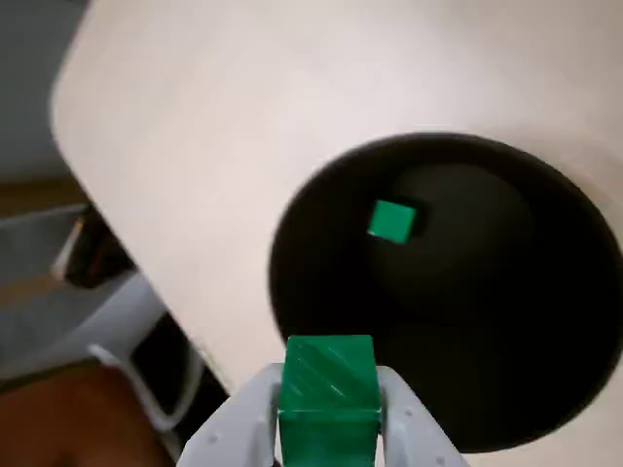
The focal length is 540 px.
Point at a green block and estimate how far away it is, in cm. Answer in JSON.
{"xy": [392, 219], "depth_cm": 26.7}
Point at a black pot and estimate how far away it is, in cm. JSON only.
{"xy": [492, 310], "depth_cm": 26.9}
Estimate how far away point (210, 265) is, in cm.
34.8
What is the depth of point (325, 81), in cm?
27.8
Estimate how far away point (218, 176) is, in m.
0.33
